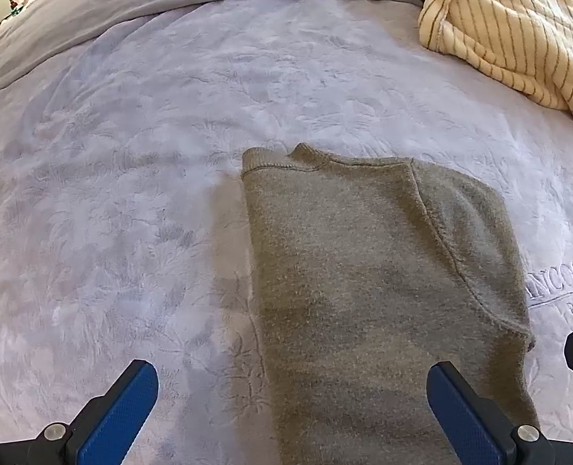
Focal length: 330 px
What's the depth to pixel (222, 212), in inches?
11.6 inches

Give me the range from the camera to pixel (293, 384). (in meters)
0.193 meters

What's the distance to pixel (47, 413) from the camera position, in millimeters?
200 millimeters

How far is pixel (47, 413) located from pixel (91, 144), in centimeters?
30.1 centimeters

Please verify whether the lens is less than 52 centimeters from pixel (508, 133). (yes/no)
Yes

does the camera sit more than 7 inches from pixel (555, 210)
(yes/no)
Yes

